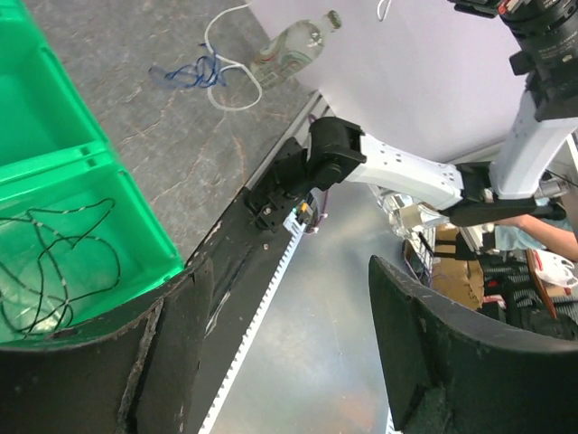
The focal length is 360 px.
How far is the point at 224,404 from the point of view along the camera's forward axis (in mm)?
389

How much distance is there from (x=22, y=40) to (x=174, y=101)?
0.620 ft

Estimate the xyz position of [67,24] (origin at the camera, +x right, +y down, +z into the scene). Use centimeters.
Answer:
(-24.6, -20.8, 37.9)

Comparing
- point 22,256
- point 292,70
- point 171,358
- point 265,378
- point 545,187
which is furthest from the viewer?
point 545,187

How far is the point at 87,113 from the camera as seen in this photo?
0.32m

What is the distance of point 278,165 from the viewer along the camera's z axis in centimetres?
55.6

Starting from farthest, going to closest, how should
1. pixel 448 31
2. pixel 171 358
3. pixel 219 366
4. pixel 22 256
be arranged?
pixel 448 31
pixel 219 366
pixel 22 256
pixel 171 358

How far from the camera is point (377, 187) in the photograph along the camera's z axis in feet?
2.88

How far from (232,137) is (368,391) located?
47.6 centimetres

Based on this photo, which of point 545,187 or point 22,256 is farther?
point 545,187

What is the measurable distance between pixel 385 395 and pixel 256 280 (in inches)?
14.09

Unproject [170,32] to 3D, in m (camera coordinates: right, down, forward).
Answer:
(-0.175, -0.261, 0.494)

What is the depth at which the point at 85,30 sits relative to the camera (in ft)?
1.29

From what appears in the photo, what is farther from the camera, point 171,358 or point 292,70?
point 292,70

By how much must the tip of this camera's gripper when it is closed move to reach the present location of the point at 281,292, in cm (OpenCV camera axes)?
(-1.7, 8.8, 36.1)

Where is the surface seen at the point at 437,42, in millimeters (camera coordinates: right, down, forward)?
(267, -327, 656)

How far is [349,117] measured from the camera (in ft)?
2.68

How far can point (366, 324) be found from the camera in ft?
2.16

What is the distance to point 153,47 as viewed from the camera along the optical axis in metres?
0.46

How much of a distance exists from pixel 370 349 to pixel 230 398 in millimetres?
328

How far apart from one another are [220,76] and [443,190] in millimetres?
387

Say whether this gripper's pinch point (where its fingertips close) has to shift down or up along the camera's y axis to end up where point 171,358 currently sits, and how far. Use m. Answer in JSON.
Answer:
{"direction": "down", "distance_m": 0.019}

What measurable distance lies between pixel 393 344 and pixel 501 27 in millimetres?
702

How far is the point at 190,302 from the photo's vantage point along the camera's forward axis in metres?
0.12

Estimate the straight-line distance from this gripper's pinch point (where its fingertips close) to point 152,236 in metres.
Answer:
0.23

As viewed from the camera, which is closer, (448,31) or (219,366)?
(219,366)

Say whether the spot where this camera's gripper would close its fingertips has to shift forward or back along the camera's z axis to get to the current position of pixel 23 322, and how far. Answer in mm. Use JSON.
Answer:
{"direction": "forward", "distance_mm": 126}
